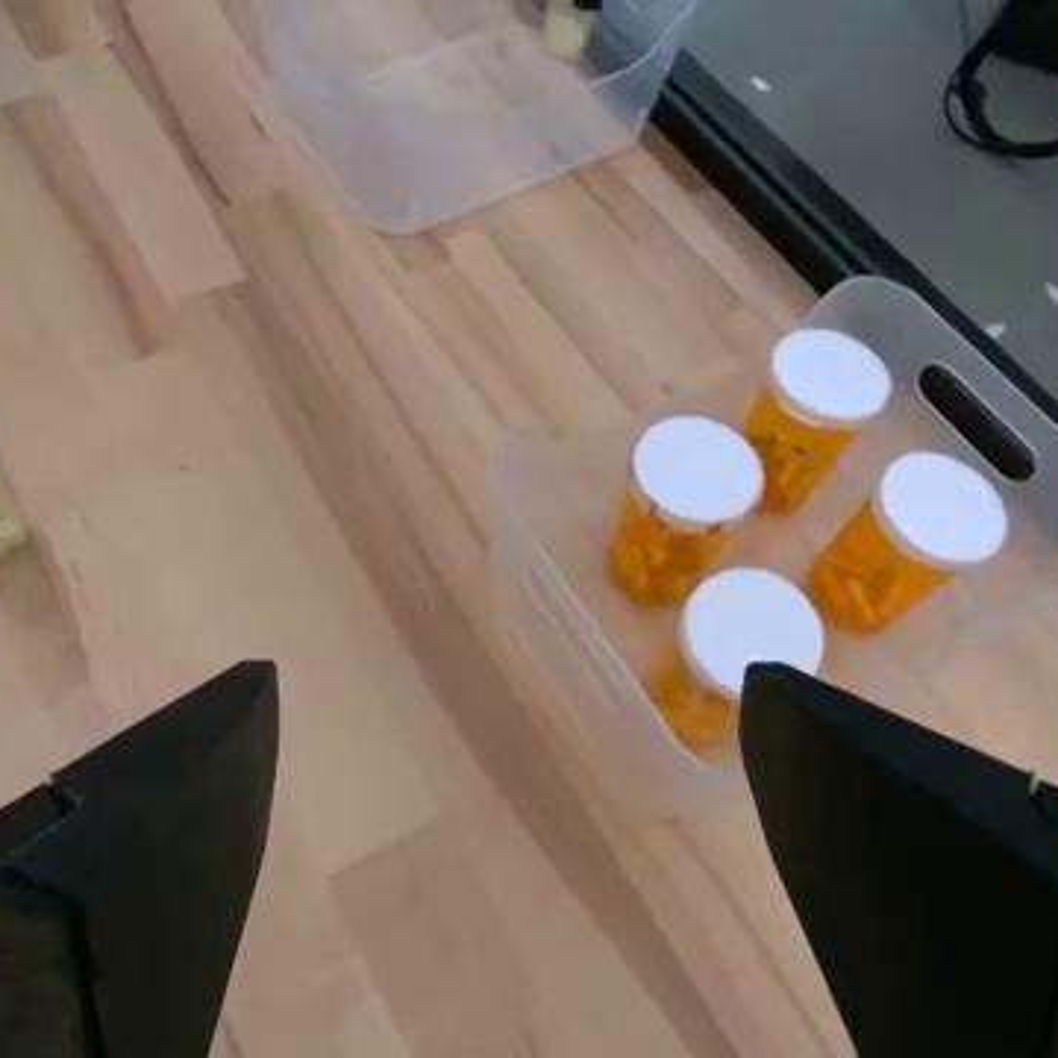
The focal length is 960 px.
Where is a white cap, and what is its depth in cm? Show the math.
Location: (944, 509)
Opposite edges: (891, 462), (985, 556)
Span in the image = √((985 - 891)² + (556 - 462)²) = 133 px
Real span ≈ 4.4 cm
Depth = focal length · real span / span in the image = 960 · 4.4 / 133 = 31.8 cm
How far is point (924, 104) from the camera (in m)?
2.036
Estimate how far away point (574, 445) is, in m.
0.425
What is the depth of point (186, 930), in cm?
7.7
